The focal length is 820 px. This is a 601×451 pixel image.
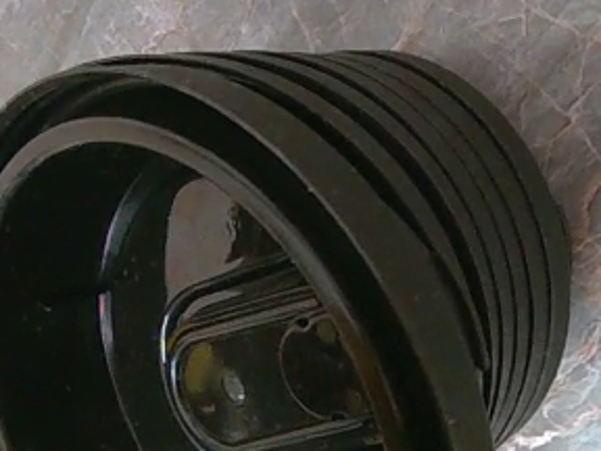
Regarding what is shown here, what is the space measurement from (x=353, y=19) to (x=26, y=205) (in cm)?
9.1

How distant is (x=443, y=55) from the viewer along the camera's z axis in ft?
0.574

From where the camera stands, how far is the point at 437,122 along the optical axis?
0.430 ft

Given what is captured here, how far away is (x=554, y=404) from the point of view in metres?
0.173

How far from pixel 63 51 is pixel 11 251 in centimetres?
14.2

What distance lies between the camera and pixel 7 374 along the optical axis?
5.58 inches

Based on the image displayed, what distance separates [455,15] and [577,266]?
0.193ft

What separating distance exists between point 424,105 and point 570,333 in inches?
2.58

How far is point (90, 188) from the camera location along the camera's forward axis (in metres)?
0.134

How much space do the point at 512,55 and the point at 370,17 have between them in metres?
0.037

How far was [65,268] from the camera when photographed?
0.472 feet

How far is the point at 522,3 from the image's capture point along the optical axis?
16.1cm

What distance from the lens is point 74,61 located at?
0.261 m

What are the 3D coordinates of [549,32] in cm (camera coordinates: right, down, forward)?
(5.0, -3.9, 15.8)

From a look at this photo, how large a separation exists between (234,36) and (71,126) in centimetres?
10.7

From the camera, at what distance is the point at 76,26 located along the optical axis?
0.256m

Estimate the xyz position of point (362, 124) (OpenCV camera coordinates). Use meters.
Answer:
(0.009, -0.014, 0.116)

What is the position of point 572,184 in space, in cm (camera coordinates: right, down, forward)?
(5.5, -0.8, 16.1)
